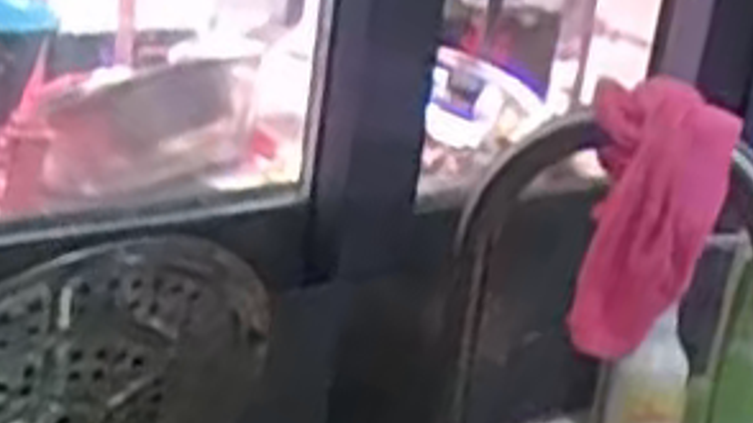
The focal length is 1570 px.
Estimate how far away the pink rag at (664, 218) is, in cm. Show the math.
Opposite edges: (655, 76), (620, 360)
True size ≈ 18.2 cm
Apparent size = √((655 - 620)² + (360 - 76)²) = 286 px
Depth = focal length × true size / apparent size = 1570 × 18.2 / 286 = 99.9 cm
